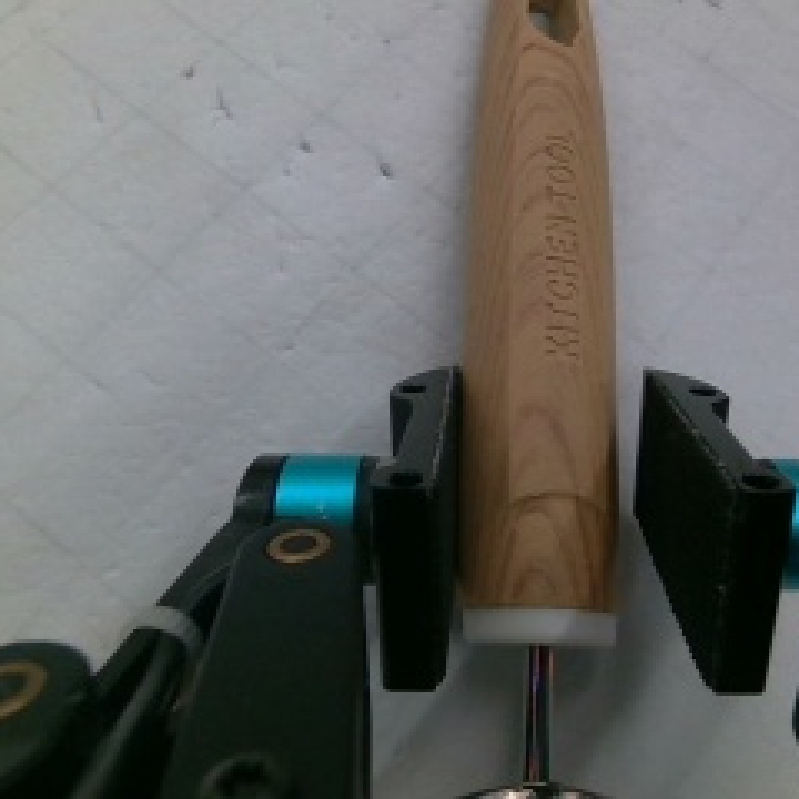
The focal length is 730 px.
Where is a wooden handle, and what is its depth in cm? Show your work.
Position in the image: (540, 334)
Edges: (468, 321), (614, 323)
Size in pixels = √((614 - 468)² + (323 - 321)²) = 146 px
Physical size ≈ 1.9 cm
Distance = focal length · physical size / size in pixels = 730 · 1.9 / 146 = 9.5 cm
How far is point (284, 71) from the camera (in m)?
0.131
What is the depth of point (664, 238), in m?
0.129
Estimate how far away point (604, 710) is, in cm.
10.5
